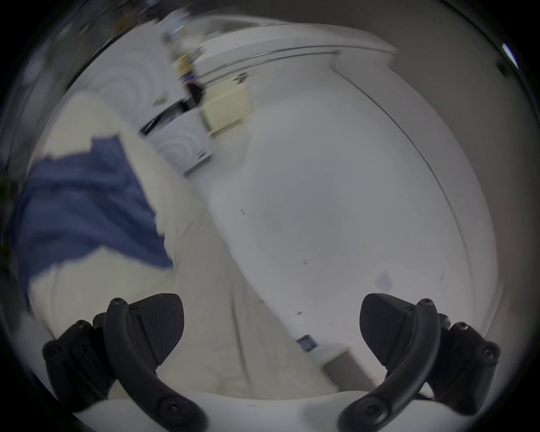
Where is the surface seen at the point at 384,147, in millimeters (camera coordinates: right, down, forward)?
(1340, -814, 1468)

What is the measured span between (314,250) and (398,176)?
1.29 m

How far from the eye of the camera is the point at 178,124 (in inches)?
32.27

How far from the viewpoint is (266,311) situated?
0.98m

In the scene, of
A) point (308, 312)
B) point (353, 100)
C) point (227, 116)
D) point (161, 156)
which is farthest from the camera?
point (353, 100)

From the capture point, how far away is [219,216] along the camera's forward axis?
53.42 inches

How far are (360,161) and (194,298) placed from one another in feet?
5.74

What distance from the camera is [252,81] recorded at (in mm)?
1617

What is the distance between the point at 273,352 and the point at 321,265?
80.9 cm

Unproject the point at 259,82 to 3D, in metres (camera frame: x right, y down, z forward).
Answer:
(-0.143, -1.813, 1.667)

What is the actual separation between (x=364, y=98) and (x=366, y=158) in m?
1.23

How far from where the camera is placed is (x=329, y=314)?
1.13m

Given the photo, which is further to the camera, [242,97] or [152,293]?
[242,97]

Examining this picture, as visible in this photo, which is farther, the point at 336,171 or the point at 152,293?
the point at 336,171

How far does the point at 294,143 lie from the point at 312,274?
1234mm

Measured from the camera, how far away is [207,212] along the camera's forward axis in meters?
1.23

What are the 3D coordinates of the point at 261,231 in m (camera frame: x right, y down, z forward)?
(-0.076, 0.120, 1.317)

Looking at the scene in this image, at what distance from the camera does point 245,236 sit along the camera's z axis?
130.9 centimetres

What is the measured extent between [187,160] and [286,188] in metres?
0.88

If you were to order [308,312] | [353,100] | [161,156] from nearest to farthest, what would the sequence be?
[161,156] → [308,312] → [353,100]

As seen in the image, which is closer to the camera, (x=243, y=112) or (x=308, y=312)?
(x=308, y=312)

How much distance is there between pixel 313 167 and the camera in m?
1.43
